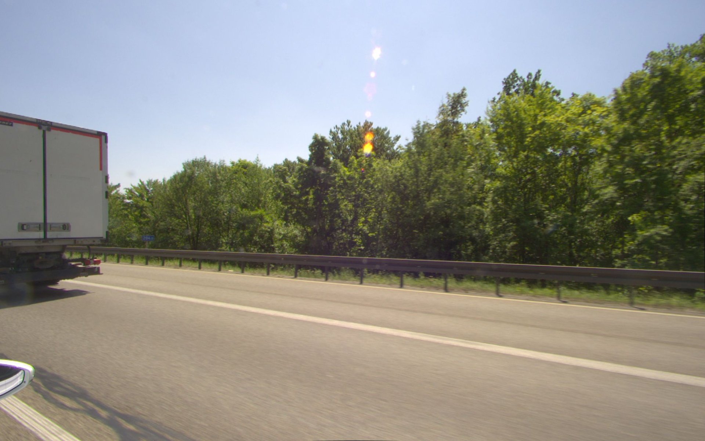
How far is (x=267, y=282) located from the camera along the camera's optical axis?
36.3ft

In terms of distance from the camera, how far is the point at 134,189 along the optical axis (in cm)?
3413

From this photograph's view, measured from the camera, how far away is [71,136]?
829cm

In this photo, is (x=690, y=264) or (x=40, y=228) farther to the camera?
(x=690, y=264)

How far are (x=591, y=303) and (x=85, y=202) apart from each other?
1185cm

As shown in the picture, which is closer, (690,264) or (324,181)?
(690,264)

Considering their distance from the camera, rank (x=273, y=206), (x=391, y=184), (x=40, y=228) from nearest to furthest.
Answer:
1. (x=40, y=228)
2. (x=391, y=184)
3. (x=273, y=206)

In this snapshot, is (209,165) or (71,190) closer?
(71,190)

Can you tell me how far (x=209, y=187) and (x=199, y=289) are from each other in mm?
13908

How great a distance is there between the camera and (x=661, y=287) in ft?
23.1

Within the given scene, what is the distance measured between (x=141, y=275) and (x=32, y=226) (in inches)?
204

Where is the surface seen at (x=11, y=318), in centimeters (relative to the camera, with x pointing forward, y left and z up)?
(632, 599, -154)

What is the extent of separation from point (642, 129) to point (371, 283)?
11.8 m

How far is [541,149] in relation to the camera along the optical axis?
17459mm

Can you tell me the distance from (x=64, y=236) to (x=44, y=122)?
7.90 ft

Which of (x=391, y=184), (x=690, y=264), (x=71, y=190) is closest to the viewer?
(x=71, y=190)

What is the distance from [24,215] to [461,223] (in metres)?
13.9

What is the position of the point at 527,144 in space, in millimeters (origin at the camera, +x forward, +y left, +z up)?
(17573, -8494, 3876)

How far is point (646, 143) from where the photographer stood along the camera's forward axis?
13689 mm

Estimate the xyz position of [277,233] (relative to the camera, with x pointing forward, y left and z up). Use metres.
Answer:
(24.71, 5.18, -0.42)

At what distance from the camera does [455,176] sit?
14726 millimetres

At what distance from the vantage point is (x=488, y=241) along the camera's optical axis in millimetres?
19301

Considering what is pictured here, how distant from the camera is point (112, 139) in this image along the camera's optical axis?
9037 millimetres
